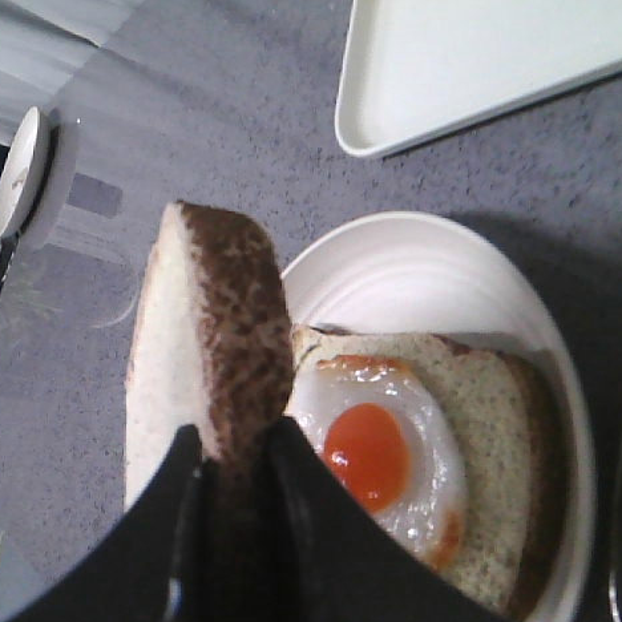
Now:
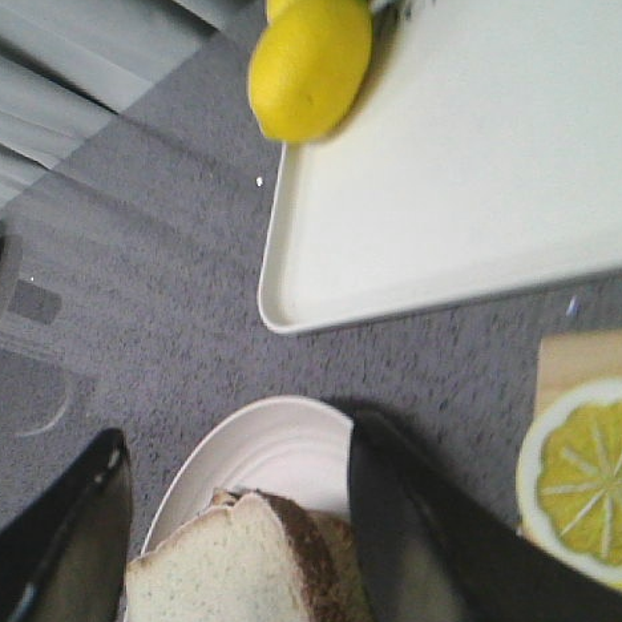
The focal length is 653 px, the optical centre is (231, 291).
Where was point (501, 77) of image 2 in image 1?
out of view
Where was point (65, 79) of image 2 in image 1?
out of view
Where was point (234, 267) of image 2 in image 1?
[305, 104]
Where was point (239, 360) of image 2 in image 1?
[315, 199]
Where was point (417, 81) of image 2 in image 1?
out of view
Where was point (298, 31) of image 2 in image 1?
out of view
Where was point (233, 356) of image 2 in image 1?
[307, 196]
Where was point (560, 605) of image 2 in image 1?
on the gripper
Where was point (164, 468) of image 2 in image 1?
hidden
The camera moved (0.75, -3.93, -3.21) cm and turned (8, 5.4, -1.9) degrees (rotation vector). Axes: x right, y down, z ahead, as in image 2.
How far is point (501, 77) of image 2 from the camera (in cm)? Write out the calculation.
In image 1: out of view, so can't triangulate
Estimated depth ≈ 30.8 cm
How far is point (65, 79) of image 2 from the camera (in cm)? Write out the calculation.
In image 1: out of view, so can't triangulate
Estimated depth ≈ 72.3 cm
